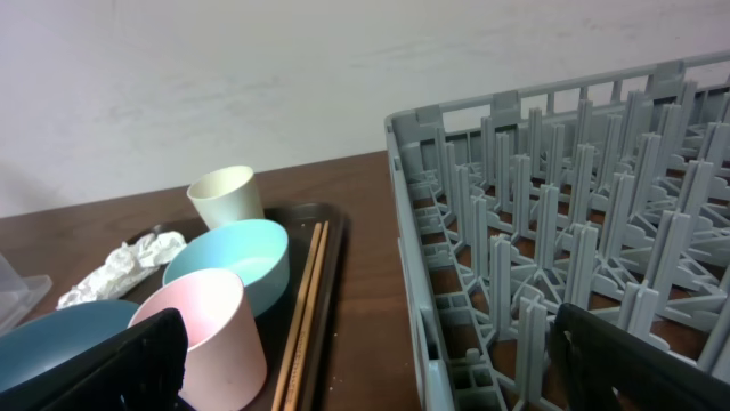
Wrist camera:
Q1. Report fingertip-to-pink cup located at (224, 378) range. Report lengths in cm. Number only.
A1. 17.4

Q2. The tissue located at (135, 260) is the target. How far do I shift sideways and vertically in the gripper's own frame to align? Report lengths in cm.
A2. left 25.9; down 16.1

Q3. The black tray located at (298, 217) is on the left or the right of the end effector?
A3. left

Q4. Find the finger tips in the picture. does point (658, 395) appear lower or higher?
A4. lower

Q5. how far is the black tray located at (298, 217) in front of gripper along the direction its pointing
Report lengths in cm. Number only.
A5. 35.4

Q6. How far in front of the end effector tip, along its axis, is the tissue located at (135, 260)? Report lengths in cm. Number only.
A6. 27.9

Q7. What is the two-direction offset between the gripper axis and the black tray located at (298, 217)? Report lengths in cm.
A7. left 8.4; down 14.2

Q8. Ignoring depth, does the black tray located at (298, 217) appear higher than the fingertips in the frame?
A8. yes

